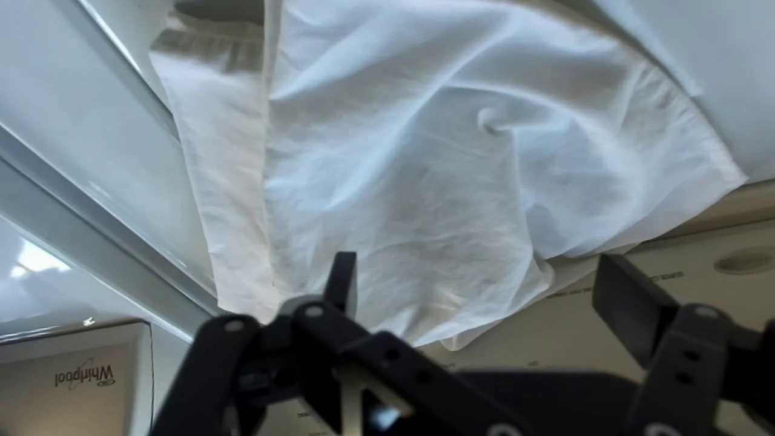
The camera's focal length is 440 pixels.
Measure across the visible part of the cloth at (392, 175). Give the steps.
Real size ≈ 33.7 cm
Edge pixels: (189, 175), (744, 175)
Apparent size = 744 − 189 = 555 px
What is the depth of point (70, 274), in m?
0.357
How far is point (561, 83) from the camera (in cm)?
21.1
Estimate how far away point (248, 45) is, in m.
0.216
